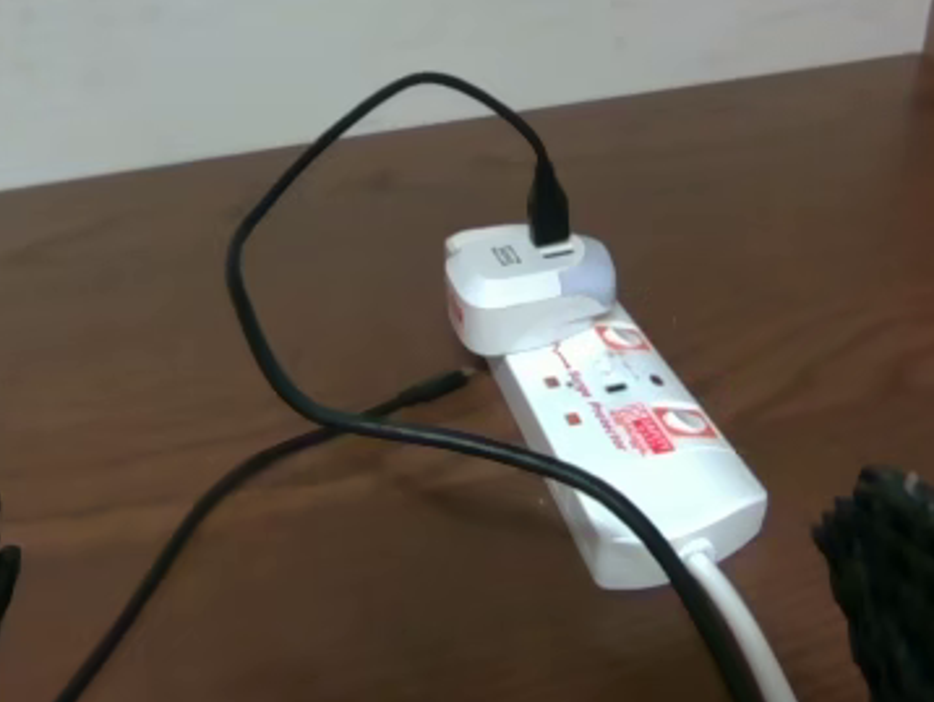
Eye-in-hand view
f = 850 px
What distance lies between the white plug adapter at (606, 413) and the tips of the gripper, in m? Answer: 0.220 meters.
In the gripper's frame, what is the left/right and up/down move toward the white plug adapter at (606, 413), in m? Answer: Right: 0.074 meters, down: 0.106 meters.
